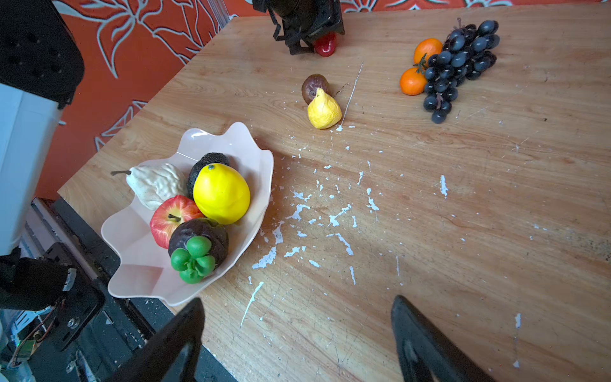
Prompt: Are both of these false from the camera's view: 'the dark avocado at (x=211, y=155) is left of the gripper' and 'the gripper is right of the dark avocado'?
Response: No.

Prompt: If the dark avocado were reflected across the gripper in the camera view, which side of the gripper would it end up on, left or right?
Response: Right.

Prompt: Sweeping left in the camera image, does the gripper travel toward or away from the red apple?
Response: Toward.

